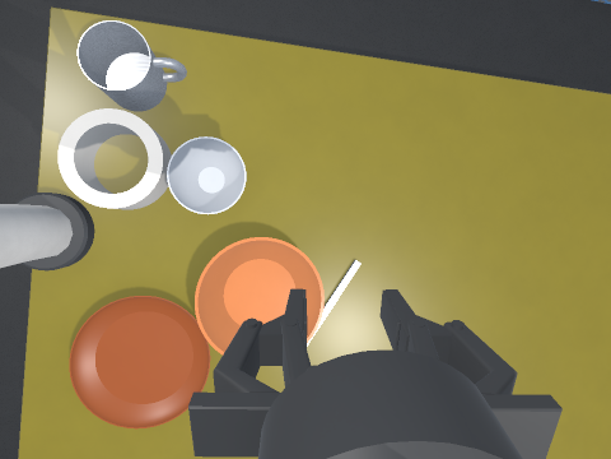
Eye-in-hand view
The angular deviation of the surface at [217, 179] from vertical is 88 deg.
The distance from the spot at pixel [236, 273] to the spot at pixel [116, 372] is 18.7 centimeters.
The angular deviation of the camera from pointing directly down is 9 deg.
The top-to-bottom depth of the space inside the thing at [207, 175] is 4.3 centimeters.
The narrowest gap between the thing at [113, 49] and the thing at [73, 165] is 1.3 centimeters.
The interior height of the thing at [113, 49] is 6.6 centimeters.
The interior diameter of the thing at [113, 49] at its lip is 6.8 centimeters.
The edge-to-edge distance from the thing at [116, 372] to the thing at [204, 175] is 11.3 centimeters.
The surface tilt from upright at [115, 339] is 90 deg.
